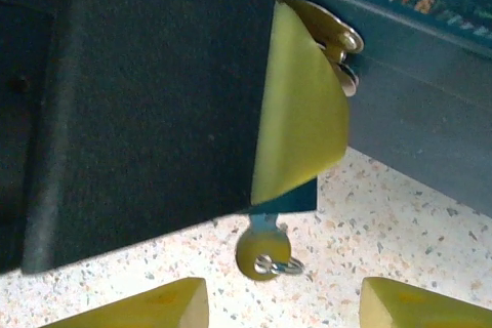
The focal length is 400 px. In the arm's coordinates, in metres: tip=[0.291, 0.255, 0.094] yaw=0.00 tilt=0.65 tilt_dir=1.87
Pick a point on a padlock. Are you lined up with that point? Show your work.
Padlock: pixel (339, 42)
Spot straight below the gripper: (325, 258)
Gap right in the picture ~ 0.016 m
Gap up in the picture ~ 0.056 m
Picture right, in the arm's axes = (cos(yaw), sin(yaw)) = (cos(0.00), sin(0.00)) = (1.000, 0.000)
Picture up, in the arm's axes = (-sin(yaw), cos(yaw)) = (0.000, 1.000)
Move = gap right * picture right + gap up * picture up = 0.016 * (1.000, 0.000) + 0.056 * (0.000, 1.000) = (0.016, 0.056) m
Target = tip + move = (0.291, 0.255) + (0.016, 0.056) = (0.307, 0.311) m
Distance to move = sqrt(0.016**2 + 0.056**2) = 0.058 m
Lined up (within 0.02 m)? 0.058 >= 0.02, so no
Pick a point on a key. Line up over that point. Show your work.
Key: pixel (257, 252)
Spot straight below the gripper: (325, 258)
Gap right in the picture ~ -0.007 m
Gap up in the picture ~ 0.010 m
Picture right, in the arm's axes = (cos(yaw), sin(yaw)) = (cos(0.00), sin(0.00)) = (1.000, 0.000)
Picture up, in the arm's axes = (-sin(yaw), cos(yaw)) = (0.000, 1.000)
Move = gap right * picture right + gap up * picture up = -0.007 * (1.000, 0.000) + 0.010 * (0.000, 1.000) = (-0.007, 0.010) m
Target = tip + move = (0.291, 0.255) + (-0.007, 0.010) = (0.284, 0.265) m
Distance to move = sqrt((-0.007)**2 + 0.010**2) = 0.012 m
Lined up already (within 0.02 m)? 0.012 < 0.02, so yes
